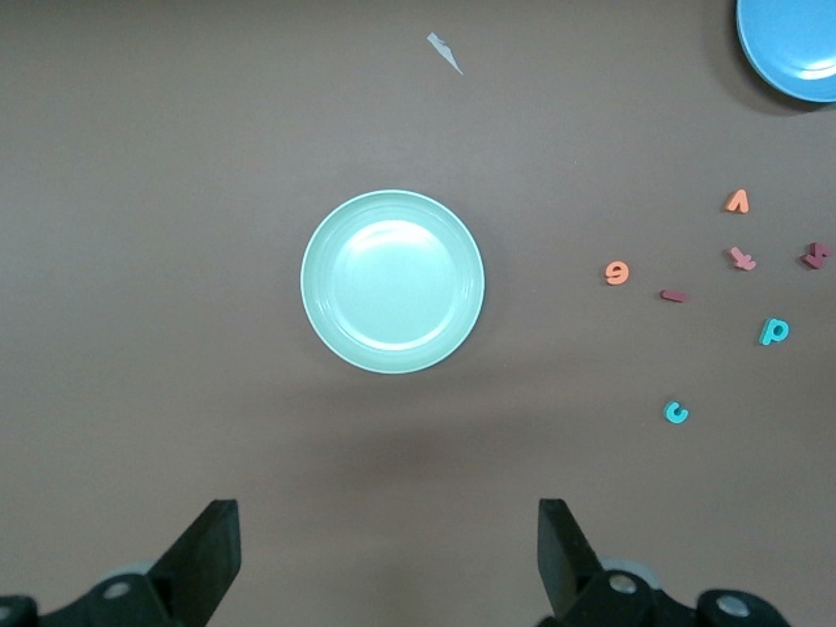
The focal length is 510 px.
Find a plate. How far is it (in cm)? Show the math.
Position in the image: (393, 273)
Endpoints: (301, 281), (483, 281)
Size in pixels = 483 - 301 = 182 px
Physical size ≈ 19.7 cm
Depth = focal length × physical size / size in pixels = 510 × 19.7 / 182 = 55.2 cm
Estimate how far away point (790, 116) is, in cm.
55.0
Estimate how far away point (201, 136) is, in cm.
55.1
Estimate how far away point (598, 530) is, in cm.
60.2
